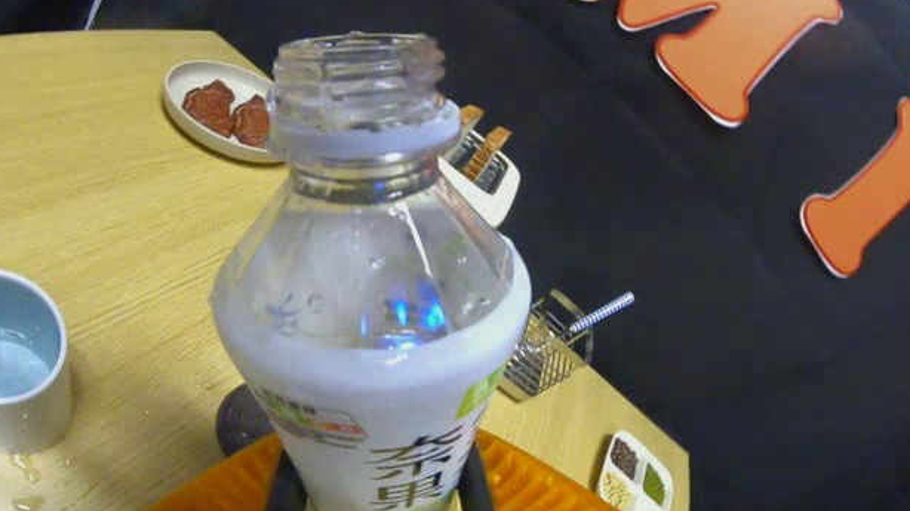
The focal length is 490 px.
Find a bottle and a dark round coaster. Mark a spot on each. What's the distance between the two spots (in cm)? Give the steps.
Bottle: at (369, 302), depth ≈ 7.4 cm
Dark round coaster: at (245, 424), depth ≈ 28.8 cm
Offset in the image plane ≈ 15.7 cm
Depth offset = 28.8 − 7.4 = 21.4 cm
Total distance = √(offset in the image plane² + depth offset²) = √(15.7² + 21.4²) = 26.5 cm
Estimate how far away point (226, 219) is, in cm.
47.1
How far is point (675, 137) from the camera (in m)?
0.516
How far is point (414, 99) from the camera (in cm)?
7.2
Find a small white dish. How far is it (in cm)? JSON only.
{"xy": [191, 73], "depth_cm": 61.8}
